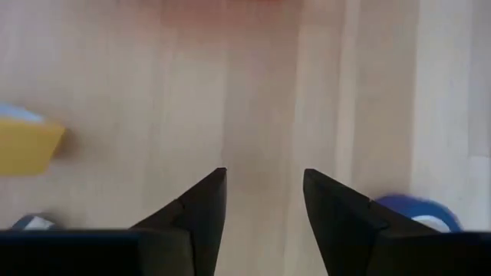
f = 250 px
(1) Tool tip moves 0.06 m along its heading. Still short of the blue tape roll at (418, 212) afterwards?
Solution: nope
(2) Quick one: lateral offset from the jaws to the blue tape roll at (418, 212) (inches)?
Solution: 4.2 to the right
